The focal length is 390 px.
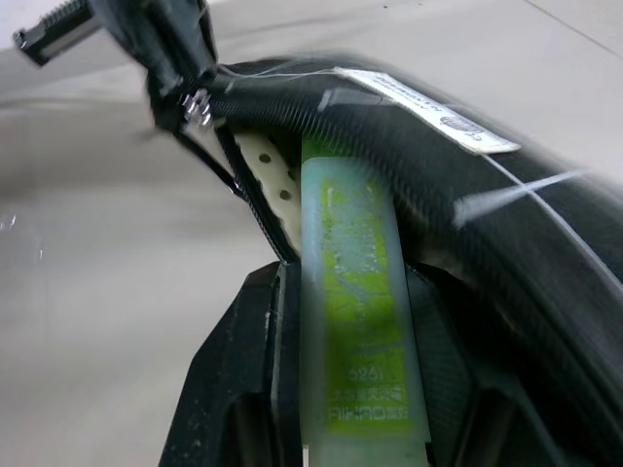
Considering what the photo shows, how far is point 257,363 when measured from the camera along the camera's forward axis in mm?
61

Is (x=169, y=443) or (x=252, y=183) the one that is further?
(x=252, y=183)

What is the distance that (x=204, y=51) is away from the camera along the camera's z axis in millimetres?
110

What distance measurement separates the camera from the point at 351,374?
7.2 centimetres

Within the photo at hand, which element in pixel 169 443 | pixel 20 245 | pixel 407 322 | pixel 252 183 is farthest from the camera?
pixel 20 245

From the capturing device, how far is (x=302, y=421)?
0.230 ft

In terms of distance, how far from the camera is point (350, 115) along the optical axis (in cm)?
8.9

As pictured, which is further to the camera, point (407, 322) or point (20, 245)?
point (20, 245)

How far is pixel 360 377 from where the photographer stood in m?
0.072

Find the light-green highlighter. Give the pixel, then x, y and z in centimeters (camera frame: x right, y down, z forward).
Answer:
(355, 293), at (1.0, 1.3, 8.1)

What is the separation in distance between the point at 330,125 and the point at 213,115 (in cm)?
3.4

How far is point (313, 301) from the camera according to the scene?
0.265ft

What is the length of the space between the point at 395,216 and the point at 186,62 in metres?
0.074

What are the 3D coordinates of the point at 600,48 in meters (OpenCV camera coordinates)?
(0.199, -0.125, 0.258)

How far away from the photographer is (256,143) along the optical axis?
10.7 cm

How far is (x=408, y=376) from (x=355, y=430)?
0.045 feet

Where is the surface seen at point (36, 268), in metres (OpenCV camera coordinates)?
(-0.137, 0.018, 0.194)
